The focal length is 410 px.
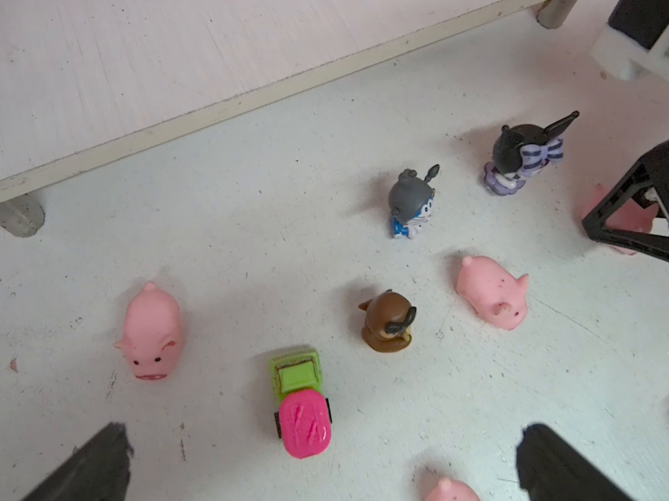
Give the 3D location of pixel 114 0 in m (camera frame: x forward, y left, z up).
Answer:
(0.256, 0.145, 0.155)

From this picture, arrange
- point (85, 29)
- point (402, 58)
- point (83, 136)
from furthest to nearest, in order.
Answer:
point (402, 58) > point (85, 29) > point (83, 136)

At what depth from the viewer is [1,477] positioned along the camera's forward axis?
8.74 inches

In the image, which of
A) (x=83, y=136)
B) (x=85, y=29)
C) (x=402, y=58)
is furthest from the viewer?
(x=402, y=58)

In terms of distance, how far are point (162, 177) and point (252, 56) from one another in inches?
4.08

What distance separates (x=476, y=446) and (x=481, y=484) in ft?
0.058

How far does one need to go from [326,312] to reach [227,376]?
69 mm

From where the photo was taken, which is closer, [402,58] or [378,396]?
[378,396]

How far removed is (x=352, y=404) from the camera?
9.87 inches

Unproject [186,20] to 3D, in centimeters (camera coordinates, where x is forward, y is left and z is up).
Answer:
(25.6, 9.7, 14.1)

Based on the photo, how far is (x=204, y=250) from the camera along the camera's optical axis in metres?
0.273

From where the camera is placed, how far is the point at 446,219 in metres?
0.298

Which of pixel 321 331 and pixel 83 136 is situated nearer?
pixel 83 136

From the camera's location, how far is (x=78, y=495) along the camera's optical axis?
7.9cm

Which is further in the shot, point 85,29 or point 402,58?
point 402,58

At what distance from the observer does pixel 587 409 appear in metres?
0.262

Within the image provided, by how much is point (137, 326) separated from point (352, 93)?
0.225 metres

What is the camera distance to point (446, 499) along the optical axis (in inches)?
8.74

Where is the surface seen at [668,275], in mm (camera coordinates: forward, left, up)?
(298, -233, -15)

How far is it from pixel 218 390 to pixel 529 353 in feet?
0.632

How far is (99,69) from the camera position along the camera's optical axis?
237 millimetres

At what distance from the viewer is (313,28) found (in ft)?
0.862

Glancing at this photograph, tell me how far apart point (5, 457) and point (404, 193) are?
261mm
